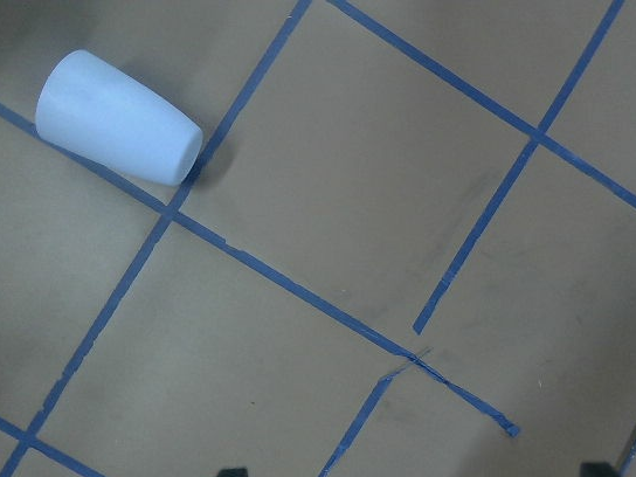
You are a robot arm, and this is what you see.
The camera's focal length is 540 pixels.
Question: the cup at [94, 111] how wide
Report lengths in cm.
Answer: 7.0 cm

